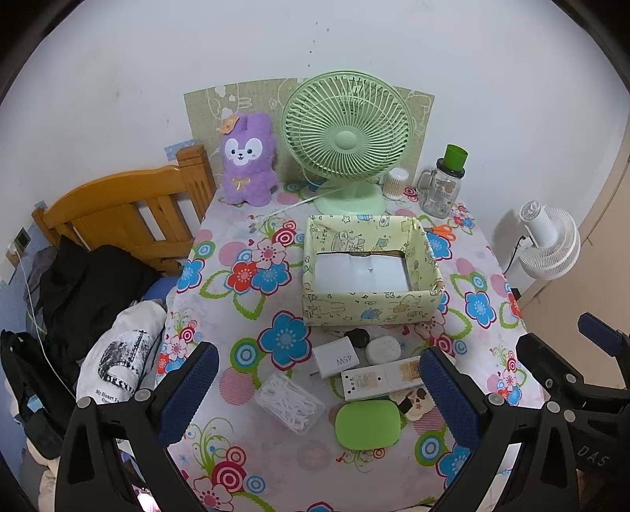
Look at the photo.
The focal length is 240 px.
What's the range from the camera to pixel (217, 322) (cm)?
About 37.5 centimetres

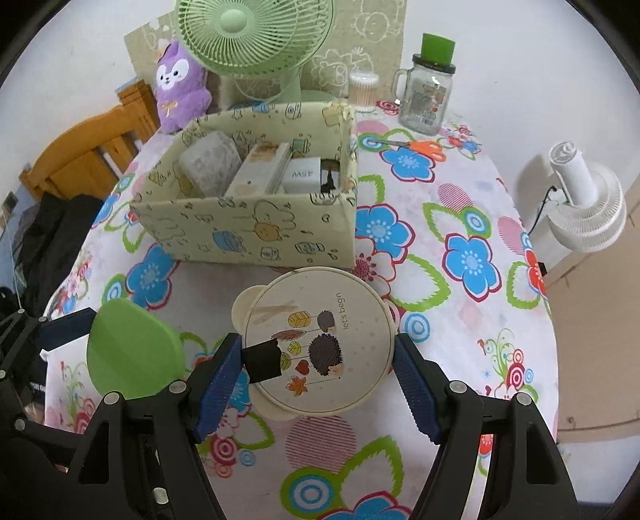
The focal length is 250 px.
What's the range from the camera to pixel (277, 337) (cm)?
About 11.3 centimetres

